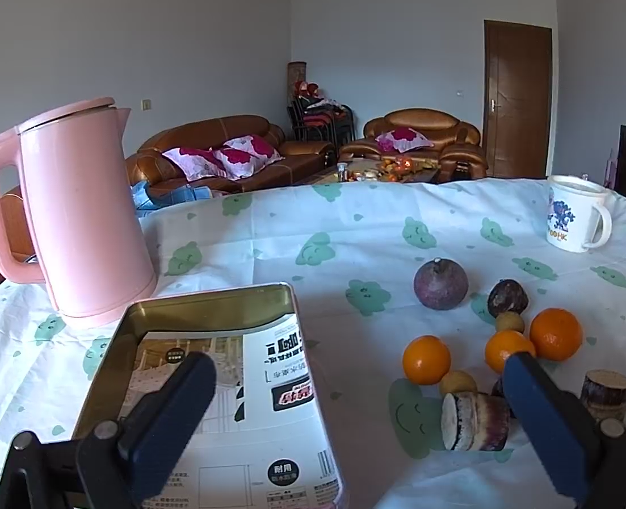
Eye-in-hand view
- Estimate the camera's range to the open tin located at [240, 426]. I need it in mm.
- That's 211 mm.
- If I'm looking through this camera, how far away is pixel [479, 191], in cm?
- 50 cm.
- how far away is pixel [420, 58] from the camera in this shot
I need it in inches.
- It's roughly 145 in from the lens.
